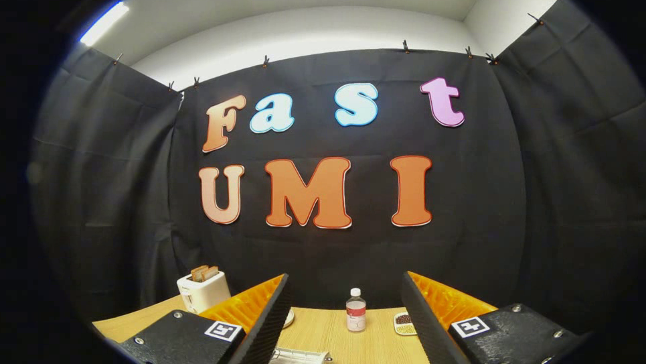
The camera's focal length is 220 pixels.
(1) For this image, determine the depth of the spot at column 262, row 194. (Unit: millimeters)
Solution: ~858 mm
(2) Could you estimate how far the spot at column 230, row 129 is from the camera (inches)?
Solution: ~37.1 in
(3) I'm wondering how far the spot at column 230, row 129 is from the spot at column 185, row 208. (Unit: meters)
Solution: ~0.493 m
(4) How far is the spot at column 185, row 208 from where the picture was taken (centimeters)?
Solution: ~93.4 cm
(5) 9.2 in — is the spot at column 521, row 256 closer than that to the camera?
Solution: no
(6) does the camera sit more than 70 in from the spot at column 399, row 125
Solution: no
